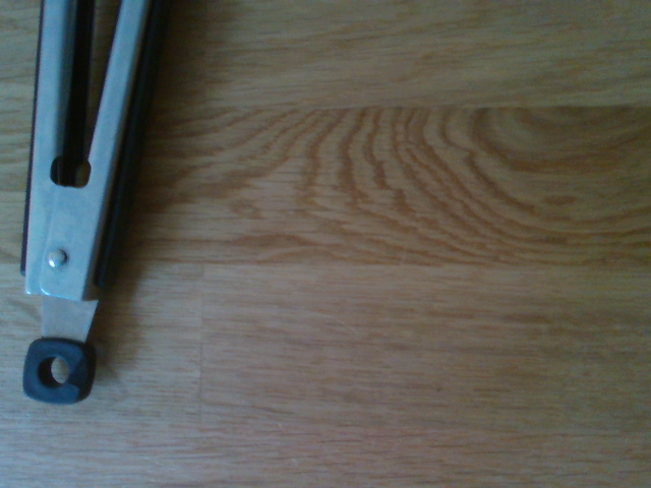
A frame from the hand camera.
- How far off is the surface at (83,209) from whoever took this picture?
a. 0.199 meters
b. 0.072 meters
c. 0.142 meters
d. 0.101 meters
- a.
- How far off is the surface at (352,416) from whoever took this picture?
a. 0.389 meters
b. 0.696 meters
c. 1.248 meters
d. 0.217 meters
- d.
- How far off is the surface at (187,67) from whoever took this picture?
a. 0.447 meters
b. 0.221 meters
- b.
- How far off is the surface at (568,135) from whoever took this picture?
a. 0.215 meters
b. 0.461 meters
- a.
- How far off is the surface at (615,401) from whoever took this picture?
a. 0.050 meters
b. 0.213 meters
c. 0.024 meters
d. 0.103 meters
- b.
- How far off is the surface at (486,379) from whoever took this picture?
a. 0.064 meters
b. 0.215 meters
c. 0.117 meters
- b.
